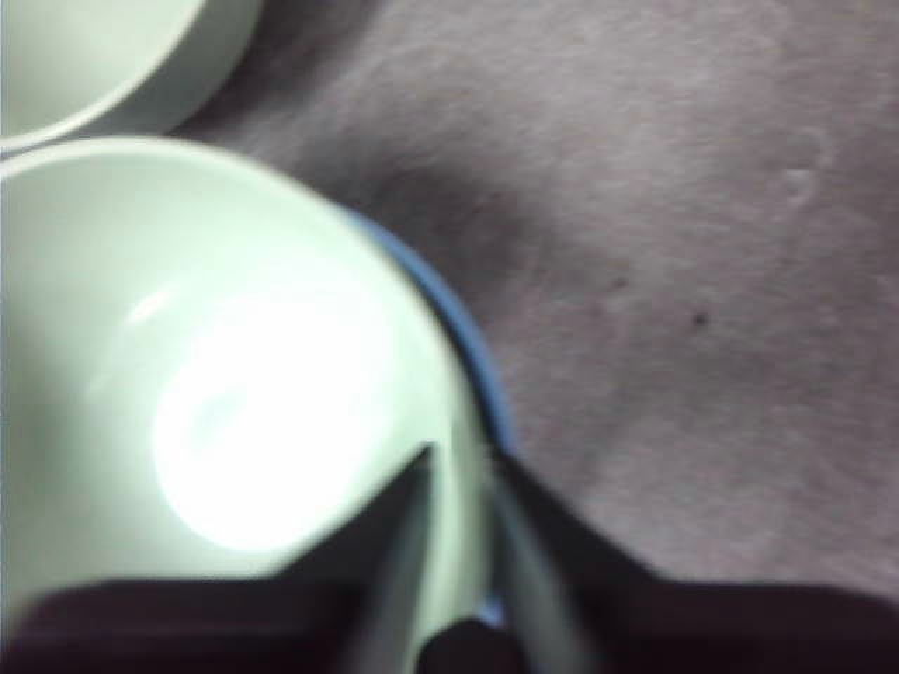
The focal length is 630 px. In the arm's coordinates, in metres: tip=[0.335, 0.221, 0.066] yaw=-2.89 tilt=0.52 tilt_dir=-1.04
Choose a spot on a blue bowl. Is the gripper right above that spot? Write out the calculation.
Blue bowl: pixel (479, 381)
Where the gripper would land: (460, 457)
Gap right in the image ≈ 0.002 m
Gap up in the image ≈ 0.017 m
Image right, in the arm's axes = (cos(yaw), sin(yaw)) = (cos(-2.89), sin(-2.89)) = (-0.969, -0.249)
Image up, in the arm's axes = (-sin(yaw), cos(yaw)) = (0.249, -0.969)
Move = gap right × image right + gap up × image up = 0.002 × (-0.969, -0.249) + 0.017 × (0.249, -0.969) = (0.002, -0.017) m
New position = tip + move = (0.335, 0.221) + (0.002, -0.017) = (0.337, 0.204) m
Length of the move = √(0.002² + (-0.017)²) = 0.017 m
Lined up (within 0.02 m)? 0.017 < 0.02, so yes
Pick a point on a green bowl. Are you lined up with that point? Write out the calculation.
Green bowl: pixel (211, 392)
Where the gripper would land: (460, 457)
Gap right in the image ≈ -0.074 m
Gap up in the image ≈ 0.015 m
Image right, in the arm's axes = (cos(yaw), sin(yaw)) = (cos(-2.89), sin(-2.89)) = (-0.969, -0.249)
Image up, in the arm's axes = (-sin(yaw), cos(yaw)) = (0.249, -0.969)
Move = gap right × image right + gap up × image up = -0.074 × (-0.969, -0.249) + 0.015 × (0.249, -0.969) = (0.075, 0.004) m
New position = tip + move = (0.335, 0.221) + (0.075, 0.004) = (0.410, 0.225) m
Length of the move = √(0.075² + 0.004²) = 0.075 m
Lined up (within 0.02 m)? 0.075 ≥ 0.02, so no
